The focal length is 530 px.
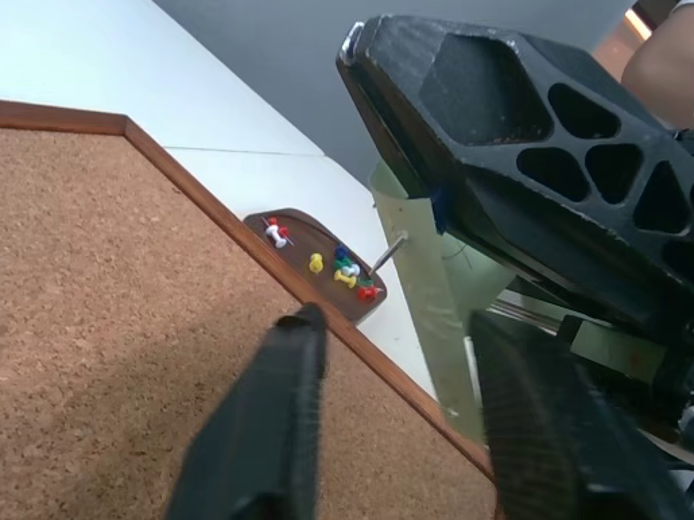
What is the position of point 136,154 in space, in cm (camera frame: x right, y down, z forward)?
(-10.8, -5.5, 27.8)

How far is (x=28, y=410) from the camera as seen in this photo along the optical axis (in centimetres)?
13.2

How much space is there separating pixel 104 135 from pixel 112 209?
67mm

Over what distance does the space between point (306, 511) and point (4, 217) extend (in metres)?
0.16

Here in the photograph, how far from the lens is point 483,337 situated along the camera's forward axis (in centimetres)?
9.7

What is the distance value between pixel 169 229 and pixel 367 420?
12.1 cm

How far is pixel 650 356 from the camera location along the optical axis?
91 millimetres

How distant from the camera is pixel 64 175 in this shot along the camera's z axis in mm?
222

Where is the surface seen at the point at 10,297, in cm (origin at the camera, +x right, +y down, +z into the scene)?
(-9.8, 1.1, 15.6)

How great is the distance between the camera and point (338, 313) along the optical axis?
10.87 inches

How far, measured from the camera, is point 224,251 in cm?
25.8

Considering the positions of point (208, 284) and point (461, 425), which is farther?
point (208, 284)

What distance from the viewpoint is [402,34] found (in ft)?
0.21

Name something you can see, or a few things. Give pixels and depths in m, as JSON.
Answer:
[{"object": "pushpins", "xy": [316, 262], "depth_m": 0.313}, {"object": "hanging note", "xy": [427, 306], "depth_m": 0.094}]

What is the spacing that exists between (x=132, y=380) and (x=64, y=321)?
0.091 ft

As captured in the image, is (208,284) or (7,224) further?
(208,284)

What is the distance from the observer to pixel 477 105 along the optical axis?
69 mm

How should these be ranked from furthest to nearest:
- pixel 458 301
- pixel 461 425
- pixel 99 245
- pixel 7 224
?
pixel 99 245
pixel 7 224
pixel 461 425
pixel 458 301
